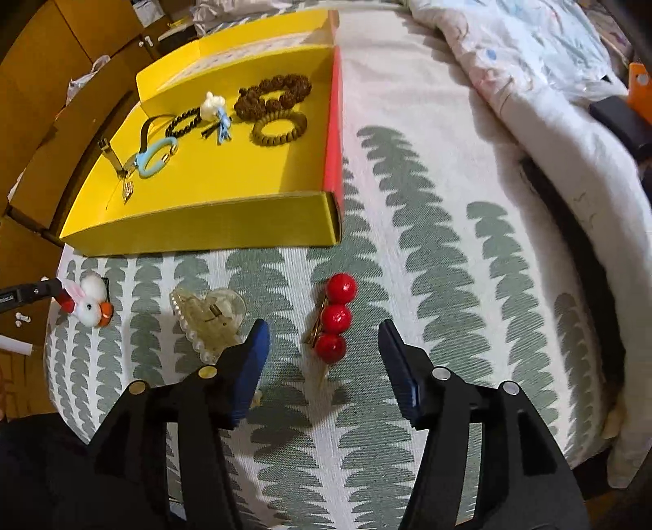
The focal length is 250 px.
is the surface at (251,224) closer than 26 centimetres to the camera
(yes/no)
yes
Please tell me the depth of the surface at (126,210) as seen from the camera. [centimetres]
Depth: 23 centimetres.
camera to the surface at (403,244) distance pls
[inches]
Roughly 7 inches.
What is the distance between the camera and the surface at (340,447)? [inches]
I'd say 5 inches.
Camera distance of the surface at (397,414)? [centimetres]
It's about 14 centimetres away.
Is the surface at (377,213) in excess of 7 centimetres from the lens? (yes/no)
yes
